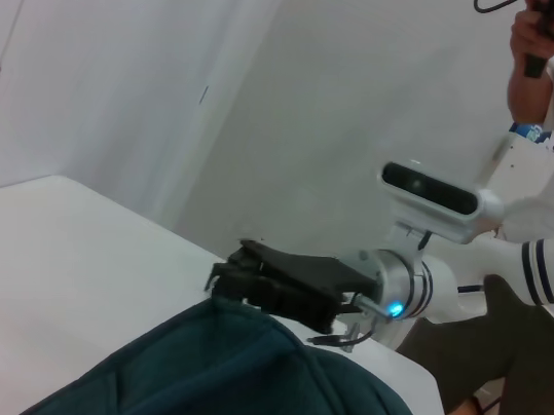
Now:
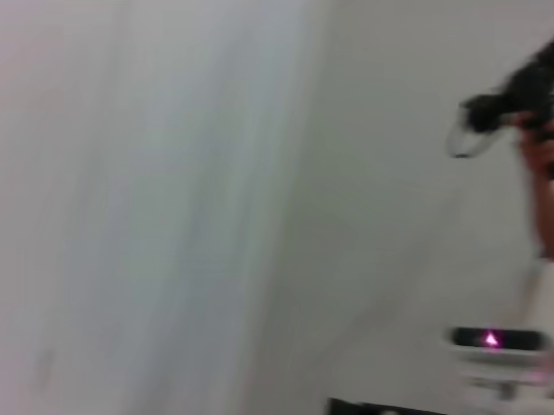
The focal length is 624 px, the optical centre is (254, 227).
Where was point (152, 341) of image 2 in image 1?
[122, 101]
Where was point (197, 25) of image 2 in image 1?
out of view
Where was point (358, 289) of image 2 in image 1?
[338, 116]
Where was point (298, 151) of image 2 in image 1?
out of view
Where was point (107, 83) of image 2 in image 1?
out of view
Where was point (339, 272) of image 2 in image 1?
[325, 95]
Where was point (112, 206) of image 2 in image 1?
out of view
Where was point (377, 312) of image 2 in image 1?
[350, 145]
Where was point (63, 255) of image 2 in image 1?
out of view
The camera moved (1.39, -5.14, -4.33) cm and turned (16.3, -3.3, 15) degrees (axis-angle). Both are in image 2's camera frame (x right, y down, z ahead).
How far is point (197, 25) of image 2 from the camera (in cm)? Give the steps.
Match in image 1: out of view, so can't triangulate
Depth ≈ 88.1 cm
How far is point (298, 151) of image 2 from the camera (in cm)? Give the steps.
Match in image 1: out of view, so can't triangulate
Depth ≈ 172.2 cm
